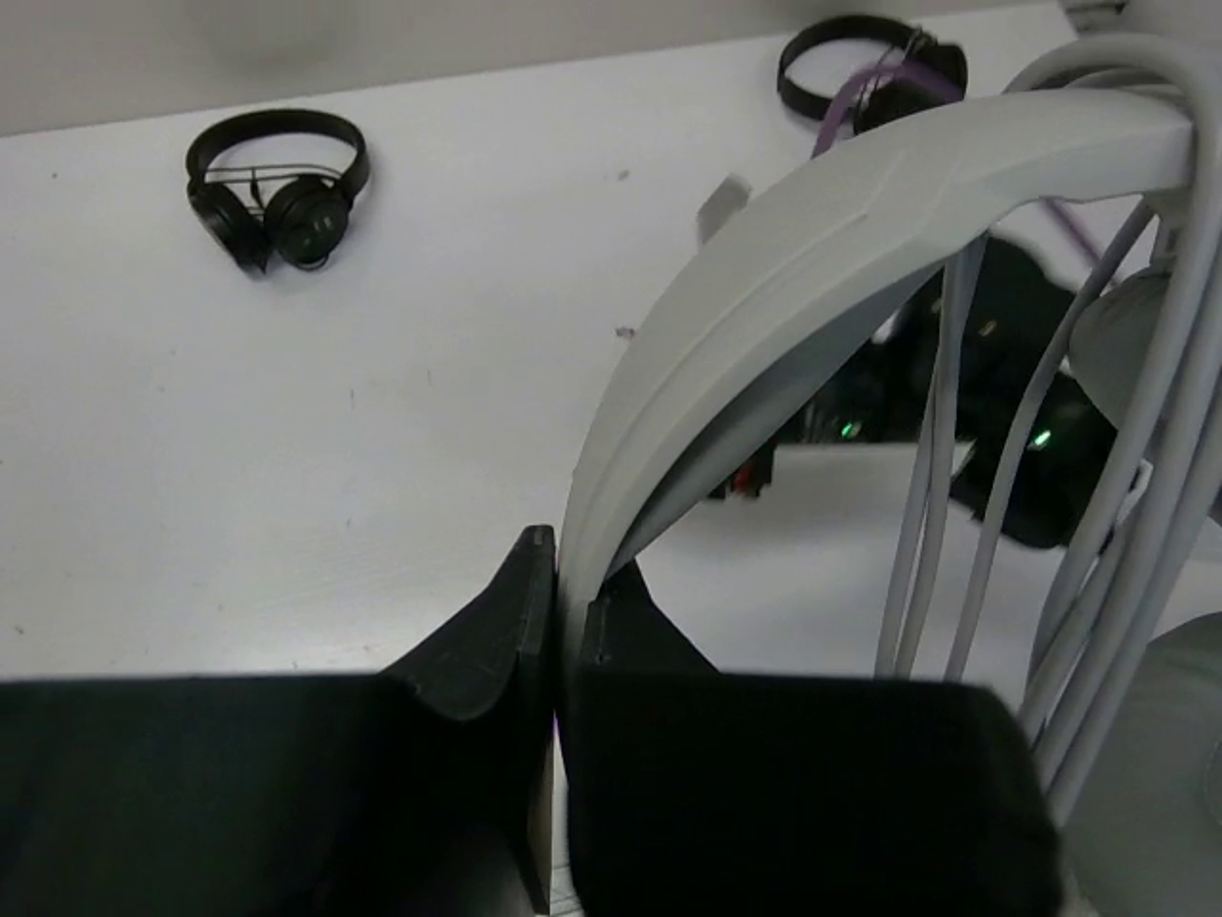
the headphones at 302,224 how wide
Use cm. I'd say 14.0 cm.
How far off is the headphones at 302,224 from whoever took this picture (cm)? Depth: 61.0 cm.
